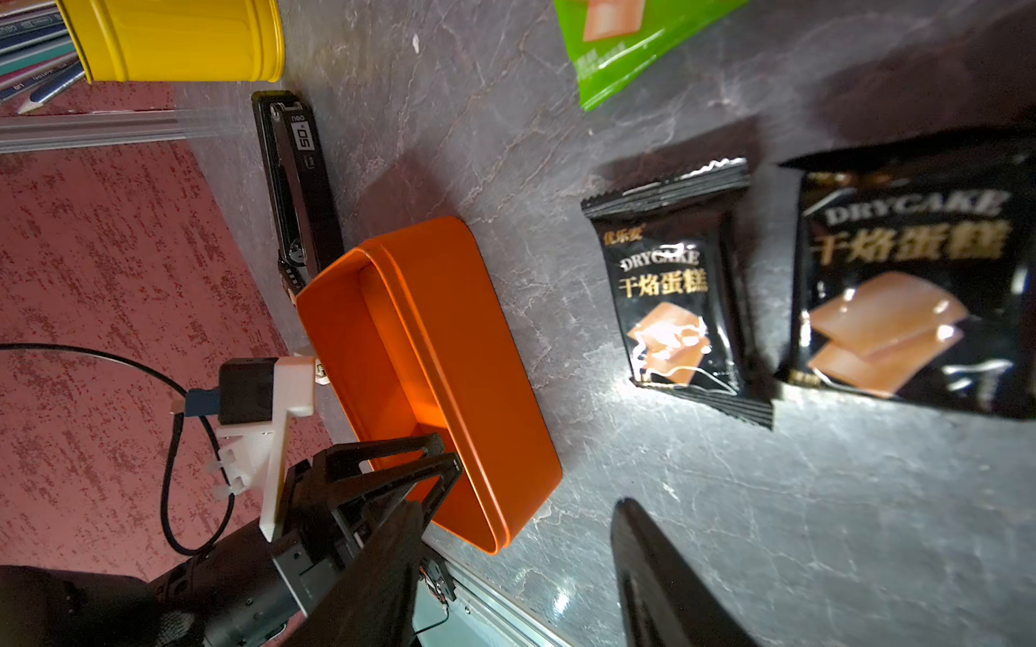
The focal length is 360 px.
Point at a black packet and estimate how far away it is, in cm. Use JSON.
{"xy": [663, 223], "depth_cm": 12.2}
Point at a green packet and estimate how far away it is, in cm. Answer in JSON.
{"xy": [620, 34], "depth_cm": 10.9}
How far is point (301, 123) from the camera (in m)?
0.284
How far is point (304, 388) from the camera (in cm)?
21.1
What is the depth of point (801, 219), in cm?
9.4
